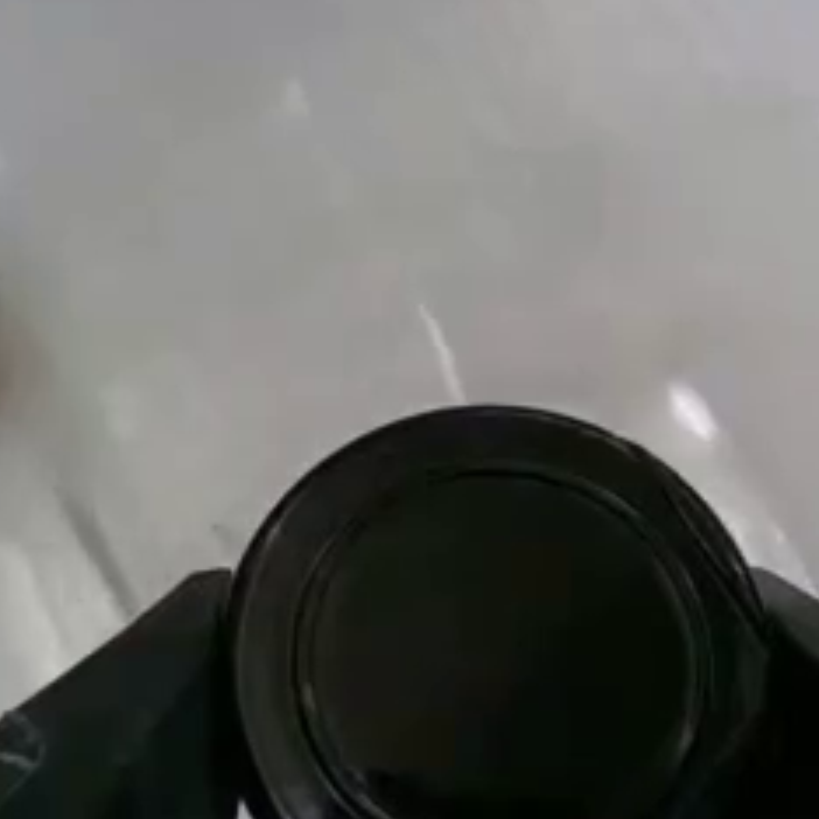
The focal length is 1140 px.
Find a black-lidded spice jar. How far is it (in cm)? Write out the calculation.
Location: (495, 687)
Edges: (232, 686), (764, 686)
Apparent size = 764 - 232 = 532 px
Real size: about 4.2 cm
Distance from the camera = focal length * real size / apparent size = 1140 * 4.2 / 532 = 9.0 cm
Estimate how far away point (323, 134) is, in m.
0.36
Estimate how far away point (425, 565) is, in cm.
9.2
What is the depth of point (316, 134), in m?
0.36
